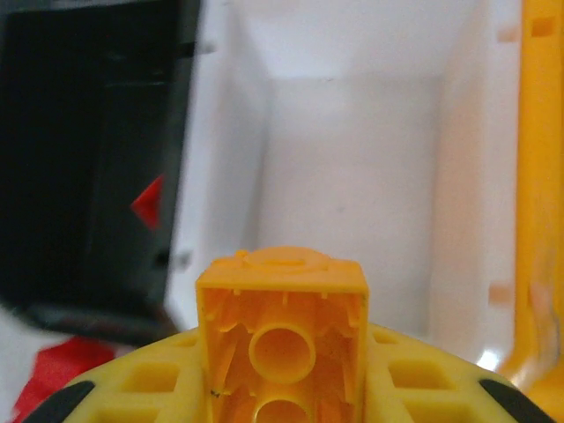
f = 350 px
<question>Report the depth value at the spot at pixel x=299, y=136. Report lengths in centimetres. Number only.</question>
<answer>21.1</answer>
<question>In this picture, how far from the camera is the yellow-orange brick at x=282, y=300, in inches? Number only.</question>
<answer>2.6</answer>
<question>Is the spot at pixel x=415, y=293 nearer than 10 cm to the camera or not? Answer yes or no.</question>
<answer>no</answer>
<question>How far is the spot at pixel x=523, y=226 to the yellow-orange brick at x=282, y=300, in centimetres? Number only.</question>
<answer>9.0</answer>
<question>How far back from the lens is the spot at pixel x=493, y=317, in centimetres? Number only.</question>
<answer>11.0</answer>
